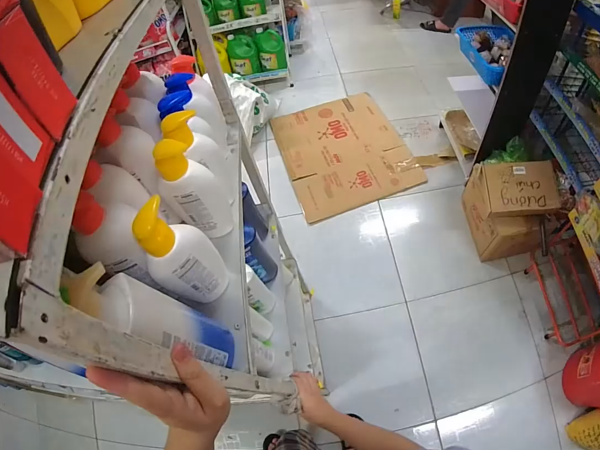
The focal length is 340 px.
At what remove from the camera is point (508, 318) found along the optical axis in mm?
1136

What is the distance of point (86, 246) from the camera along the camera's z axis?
0.922ft

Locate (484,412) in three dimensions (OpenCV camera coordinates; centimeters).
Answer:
(66.5, 73.4, 99.4)

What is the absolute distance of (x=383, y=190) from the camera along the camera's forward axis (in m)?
1.53

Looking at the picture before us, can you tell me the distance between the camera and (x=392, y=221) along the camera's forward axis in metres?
1.49

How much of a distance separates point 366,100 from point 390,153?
435mm

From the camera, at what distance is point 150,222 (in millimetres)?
272

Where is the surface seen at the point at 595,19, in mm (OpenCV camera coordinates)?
(1061, -753, 694)

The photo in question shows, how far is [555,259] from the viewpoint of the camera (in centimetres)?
120.0

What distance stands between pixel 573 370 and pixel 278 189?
154.8 cm

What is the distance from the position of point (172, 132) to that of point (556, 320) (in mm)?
1468

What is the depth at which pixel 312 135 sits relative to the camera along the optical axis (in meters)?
1.73

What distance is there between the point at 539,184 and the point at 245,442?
1.48 metres

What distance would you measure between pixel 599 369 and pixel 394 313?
0.85 meters

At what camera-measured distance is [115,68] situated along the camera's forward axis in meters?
0.17

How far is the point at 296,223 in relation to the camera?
61.23 inches

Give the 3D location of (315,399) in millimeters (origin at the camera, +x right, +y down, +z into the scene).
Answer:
(19, 312, 547)
